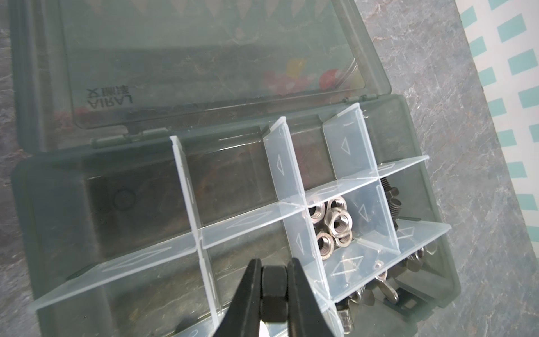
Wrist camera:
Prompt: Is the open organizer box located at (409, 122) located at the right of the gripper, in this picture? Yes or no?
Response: yes

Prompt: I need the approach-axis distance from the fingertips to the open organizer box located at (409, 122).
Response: 0.129 m

